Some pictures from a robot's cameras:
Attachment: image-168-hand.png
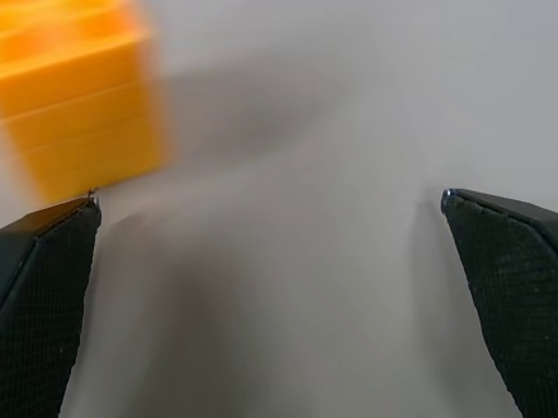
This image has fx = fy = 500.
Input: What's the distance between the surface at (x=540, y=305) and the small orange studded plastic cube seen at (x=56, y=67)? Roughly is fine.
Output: 84 millimeters
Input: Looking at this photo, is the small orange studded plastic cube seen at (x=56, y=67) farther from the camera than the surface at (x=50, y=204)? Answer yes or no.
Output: No
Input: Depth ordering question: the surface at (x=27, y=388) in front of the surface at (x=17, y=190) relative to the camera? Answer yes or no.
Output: Yes
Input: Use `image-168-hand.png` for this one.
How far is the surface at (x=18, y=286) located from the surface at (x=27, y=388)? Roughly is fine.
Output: 13 millimeters
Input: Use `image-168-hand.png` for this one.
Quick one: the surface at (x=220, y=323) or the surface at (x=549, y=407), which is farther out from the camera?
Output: The surface at (x=220, y=323)
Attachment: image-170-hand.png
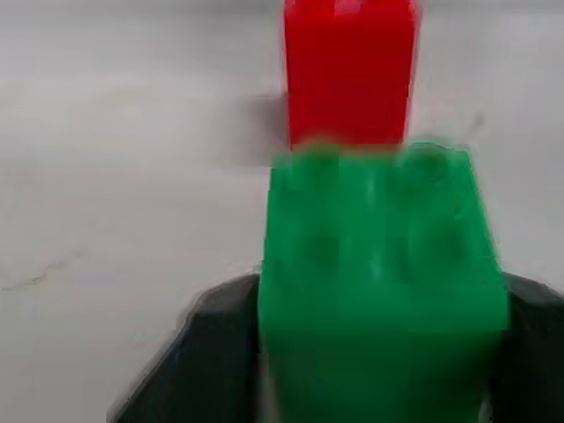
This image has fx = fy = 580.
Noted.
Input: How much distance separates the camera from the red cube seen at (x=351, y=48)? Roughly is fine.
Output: 134 millimeters
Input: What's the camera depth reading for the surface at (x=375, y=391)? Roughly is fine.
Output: 82 millimeters
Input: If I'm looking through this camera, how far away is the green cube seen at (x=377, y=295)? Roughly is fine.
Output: 74 millimeters
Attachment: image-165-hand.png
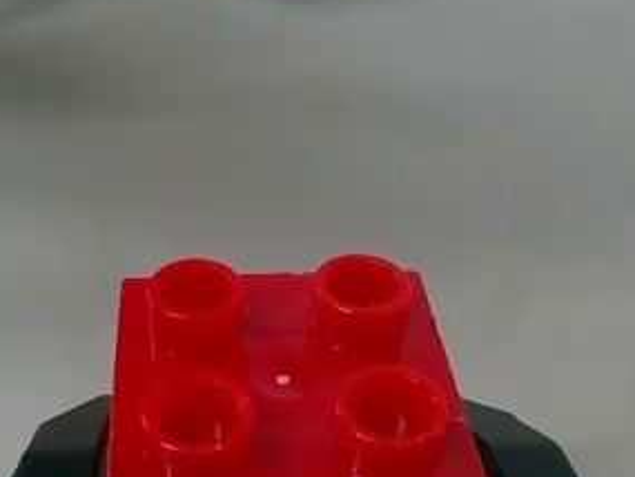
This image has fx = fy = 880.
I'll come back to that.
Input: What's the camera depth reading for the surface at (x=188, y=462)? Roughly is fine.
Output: 66 millimeters
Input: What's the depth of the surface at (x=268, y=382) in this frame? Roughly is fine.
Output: 78 millimeters
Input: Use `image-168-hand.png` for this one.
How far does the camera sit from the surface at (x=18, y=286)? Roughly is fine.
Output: 62 millimeters
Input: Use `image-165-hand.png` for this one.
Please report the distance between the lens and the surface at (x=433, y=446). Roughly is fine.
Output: 69 millimeters
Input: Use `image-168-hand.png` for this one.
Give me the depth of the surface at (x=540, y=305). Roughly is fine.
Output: 75 millimeters
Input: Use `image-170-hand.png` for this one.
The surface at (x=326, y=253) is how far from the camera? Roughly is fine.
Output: 79 millimeters
